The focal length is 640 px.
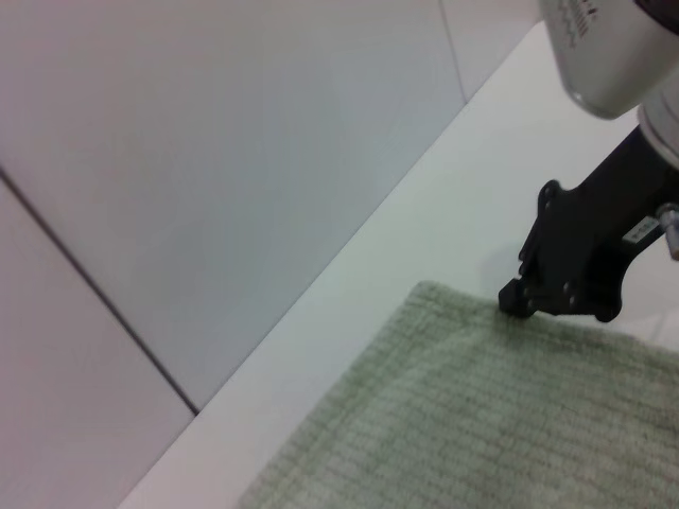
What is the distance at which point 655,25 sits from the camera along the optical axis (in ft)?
0.641

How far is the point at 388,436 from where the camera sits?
371 mm

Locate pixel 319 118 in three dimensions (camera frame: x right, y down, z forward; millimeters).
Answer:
(-9, -102, 474)

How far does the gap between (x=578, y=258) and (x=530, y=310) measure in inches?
2.64

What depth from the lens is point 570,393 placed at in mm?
354

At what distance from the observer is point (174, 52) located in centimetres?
37.7

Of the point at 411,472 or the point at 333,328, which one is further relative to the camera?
the point at 333,328

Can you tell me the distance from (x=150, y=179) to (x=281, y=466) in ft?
0.605

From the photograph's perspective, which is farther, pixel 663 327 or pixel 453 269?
pixel 453 269

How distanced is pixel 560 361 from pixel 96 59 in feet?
0.996

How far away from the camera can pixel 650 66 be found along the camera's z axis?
0.206 meters

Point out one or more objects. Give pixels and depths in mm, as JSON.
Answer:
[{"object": "grey panelled wall", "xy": [213, 159], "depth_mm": 412}, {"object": "towel", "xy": [477, 425], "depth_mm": 358}]

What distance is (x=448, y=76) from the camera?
1.938ft

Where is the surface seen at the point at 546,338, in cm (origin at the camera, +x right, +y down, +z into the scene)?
(12.7, 4.8, 38.3)

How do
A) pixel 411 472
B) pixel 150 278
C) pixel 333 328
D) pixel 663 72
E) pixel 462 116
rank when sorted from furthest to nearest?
pixel 462 116, pixel 333 328, pixel 150 278, pixel 411 472, pixel 663 72

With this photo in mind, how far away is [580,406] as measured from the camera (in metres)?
0.346

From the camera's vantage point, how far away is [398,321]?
427mm

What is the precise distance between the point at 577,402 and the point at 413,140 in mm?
293
